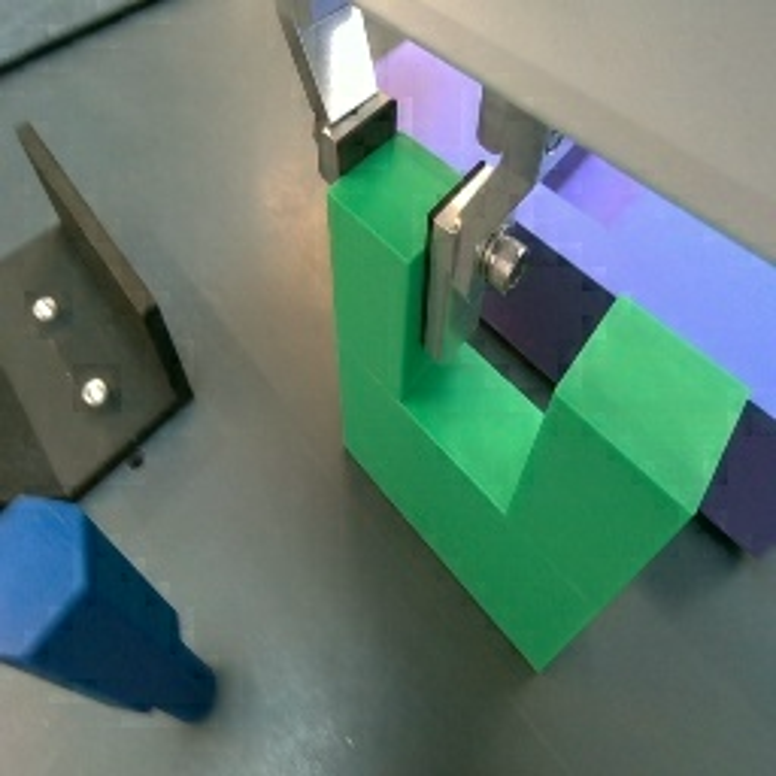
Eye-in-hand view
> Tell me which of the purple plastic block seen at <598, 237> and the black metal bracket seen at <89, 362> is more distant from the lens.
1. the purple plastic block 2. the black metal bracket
2.
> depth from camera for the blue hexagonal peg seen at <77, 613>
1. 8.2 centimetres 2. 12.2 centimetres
1.
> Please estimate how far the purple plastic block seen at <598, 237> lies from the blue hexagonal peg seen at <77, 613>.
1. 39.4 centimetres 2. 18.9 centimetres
2.
